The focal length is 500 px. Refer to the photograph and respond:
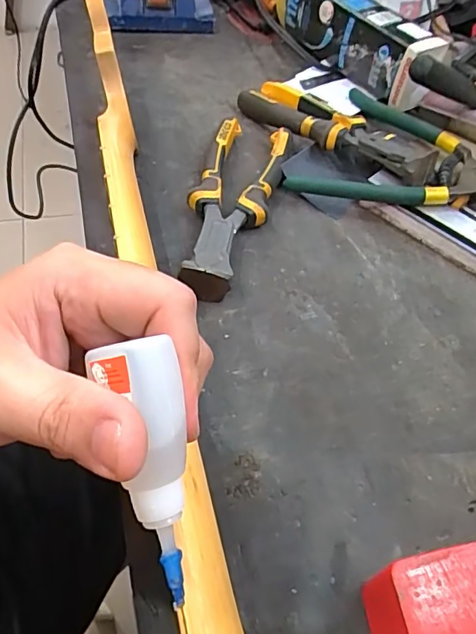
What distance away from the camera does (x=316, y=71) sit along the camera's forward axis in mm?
551

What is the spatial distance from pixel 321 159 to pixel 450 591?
361mm

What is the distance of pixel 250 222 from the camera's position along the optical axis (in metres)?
0.402

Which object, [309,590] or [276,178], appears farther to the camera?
[276,178]

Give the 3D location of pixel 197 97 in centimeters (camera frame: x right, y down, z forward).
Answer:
(-4.2, -23.1, 52.5)

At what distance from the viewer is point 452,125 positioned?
50.7 centimetres

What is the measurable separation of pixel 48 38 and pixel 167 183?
190.3cm

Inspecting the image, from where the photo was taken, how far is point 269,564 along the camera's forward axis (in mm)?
263

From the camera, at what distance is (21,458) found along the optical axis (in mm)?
460

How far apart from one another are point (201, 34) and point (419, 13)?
0.264m

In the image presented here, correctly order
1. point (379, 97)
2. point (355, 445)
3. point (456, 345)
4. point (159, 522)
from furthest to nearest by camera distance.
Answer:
1. point (379, 97)
2. point (456, 345)
3. point (355, 445)
4. point (159, 522)

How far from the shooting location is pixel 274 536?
27.2 centimetres

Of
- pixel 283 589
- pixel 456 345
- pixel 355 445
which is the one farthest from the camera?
pixel 456 345

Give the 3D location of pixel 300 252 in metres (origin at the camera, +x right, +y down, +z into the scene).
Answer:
(0.051, -0.052, 0.403)

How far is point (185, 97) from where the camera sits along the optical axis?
20.72 inches

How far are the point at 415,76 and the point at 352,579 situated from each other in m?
0.382

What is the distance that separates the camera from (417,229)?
0.418m

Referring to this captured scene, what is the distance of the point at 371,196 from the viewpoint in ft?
1.366

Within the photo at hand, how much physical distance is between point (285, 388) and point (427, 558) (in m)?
0.128

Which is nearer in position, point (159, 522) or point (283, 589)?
point (159, 522)

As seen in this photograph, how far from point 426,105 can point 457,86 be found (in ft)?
0.239

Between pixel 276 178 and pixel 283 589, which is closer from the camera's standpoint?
pixel 283 589

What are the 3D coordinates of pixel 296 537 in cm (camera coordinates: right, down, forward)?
(3.2, 11.8, 27.3)
